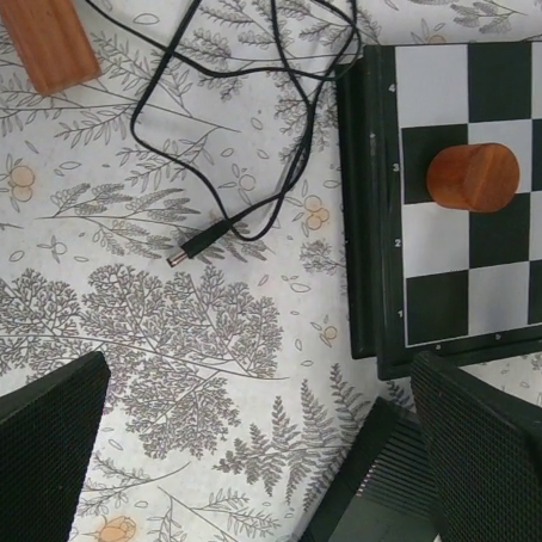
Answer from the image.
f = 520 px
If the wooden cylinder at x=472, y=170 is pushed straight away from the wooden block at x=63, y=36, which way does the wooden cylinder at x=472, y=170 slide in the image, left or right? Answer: right
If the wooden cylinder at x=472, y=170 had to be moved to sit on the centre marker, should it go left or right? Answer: left
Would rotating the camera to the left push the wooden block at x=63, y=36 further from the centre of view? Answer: no
